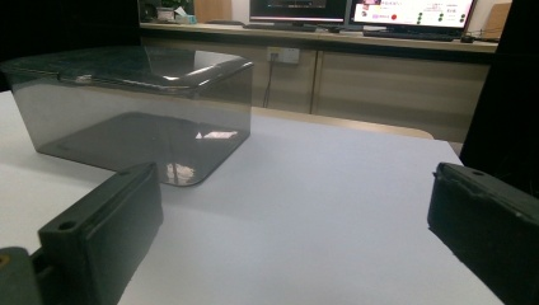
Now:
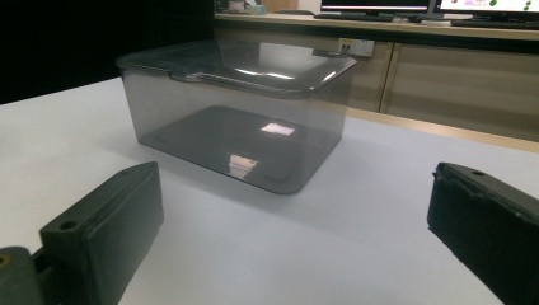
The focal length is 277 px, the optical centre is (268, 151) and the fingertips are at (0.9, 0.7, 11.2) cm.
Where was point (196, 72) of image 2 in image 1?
[85, 74]
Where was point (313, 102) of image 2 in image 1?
[202, 98]
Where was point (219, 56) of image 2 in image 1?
[117, 60]
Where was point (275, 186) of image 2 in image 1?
[176, 179]
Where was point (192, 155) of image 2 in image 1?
[97, 159]
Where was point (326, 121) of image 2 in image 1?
[225, 118]
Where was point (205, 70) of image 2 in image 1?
[95, 72]
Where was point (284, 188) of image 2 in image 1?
[185, 181]
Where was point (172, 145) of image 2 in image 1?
[77, 152]
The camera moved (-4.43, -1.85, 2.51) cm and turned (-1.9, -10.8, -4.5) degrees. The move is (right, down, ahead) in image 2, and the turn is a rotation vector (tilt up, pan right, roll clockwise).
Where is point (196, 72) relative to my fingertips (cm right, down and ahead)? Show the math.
In image 1: (85, 74)
Lens distortion: small
With the camera's turn undone = (85, 74) rotated by (1.9, 10.8, 4.5) degrees = (157, 61)
Shift in x = 157 - 196 = -39 px
Pixels from centre = 157 - 268 = -111 px
Depth = (focal length × move right - pixels from centre × move ahead) / shift = (277 × (-4.43) - (-111) × 2.51) / (-39) = (-1227.11 - (-278.61)) / (-39) = -948.5 / (-39) = 24.3 cm
Right of the camera = (x - centre x) × depth / focal length = (196 - 268) × 24.3 / 277 = -6.3 cm
Down from the camera = (y - centre y) × depth / focal length = (72 - 151) × 24.3 / 277 = -6.9 cm
From the fingertips = (right, down, depth) - fingertips = (-6.3, -6.9, 24.3) - (0.9, 0.7, 11.2) = (-7.2, -7.6, 13.1) cm
Is that point where the fingertips would close? no
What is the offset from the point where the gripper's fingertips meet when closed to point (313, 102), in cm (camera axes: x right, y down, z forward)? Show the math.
In image 1: (202, 98)
Lens distortion: small
With the camera's turn undone = (202, 98) rotated by (1.9, 10.8, 4.5) degrees = (260, 87)
Shift in x = 260 - 313 = -53 px
Pixels from centre = 260 - 268 = -8 px
Depth = (focal length × move right - pixels from centre × move ahead) / shift = (277 × (-4.43) - (-8) × 2.51) / (-53) = (-1227.11 - (-20.08)) / (-53) = -1207.03 / (-53) = 22.8 cm
Right of the camera = (x - centre x) × depth / focal length = (313 - 268) × 22.8 / 277 = 3.7 cm
Down from the camera = (y - centre y) × depth / focal length = (102 - 151) × 22.8 / 277 = -4.0 cm
From the fingertips = (right, down, depth) - fingertips = (3.7, -4.0, 22.8) - (0.9, 0.7, 11.2) = (2.8, -4.7, 11.6) cm
Is that point where the fingertips would close? no
